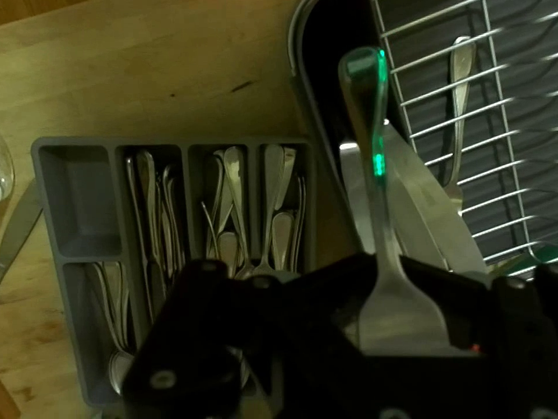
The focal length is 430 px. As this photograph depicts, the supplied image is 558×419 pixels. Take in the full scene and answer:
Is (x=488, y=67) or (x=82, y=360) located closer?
(x=488, y=67)

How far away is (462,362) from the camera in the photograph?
0.093 metres

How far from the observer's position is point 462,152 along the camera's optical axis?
0.397m

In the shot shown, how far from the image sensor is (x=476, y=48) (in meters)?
0.372

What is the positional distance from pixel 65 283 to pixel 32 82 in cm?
19.4

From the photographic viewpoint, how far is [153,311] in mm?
470

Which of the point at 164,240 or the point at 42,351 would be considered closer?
the point at 164,240

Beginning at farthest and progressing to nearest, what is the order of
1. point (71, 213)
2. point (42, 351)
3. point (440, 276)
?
1. point (42, 351)
2. point (71, 213)
3. point (440, 276)

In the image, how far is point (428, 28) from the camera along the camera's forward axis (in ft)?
1.197

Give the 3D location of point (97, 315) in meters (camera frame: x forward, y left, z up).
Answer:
(0.478, 0.202, -0.118)

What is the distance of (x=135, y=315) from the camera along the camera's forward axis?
1.453ft

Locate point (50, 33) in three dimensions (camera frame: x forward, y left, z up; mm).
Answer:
(387, 205, 158)

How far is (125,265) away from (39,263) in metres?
0.115

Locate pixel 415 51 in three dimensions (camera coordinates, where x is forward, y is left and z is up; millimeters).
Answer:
(370, -119, 137)

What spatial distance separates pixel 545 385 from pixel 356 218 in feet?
0.623

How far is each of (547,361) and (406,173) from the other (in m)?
0.193

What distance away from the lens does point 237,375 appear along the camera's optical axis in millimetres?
95

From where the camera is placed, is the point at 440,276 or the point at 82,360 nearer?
the point at 440,276

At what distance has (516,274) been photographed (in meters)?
0.430

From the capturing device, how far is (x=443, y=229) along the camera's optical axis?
0.830ft

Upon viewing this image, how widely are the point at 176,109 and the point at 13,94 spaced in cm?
15.1

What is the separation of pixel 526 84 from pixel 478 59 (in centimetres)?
5.2

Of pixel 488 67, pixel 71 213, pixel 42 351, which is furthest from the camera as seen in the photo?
pixel 42 351
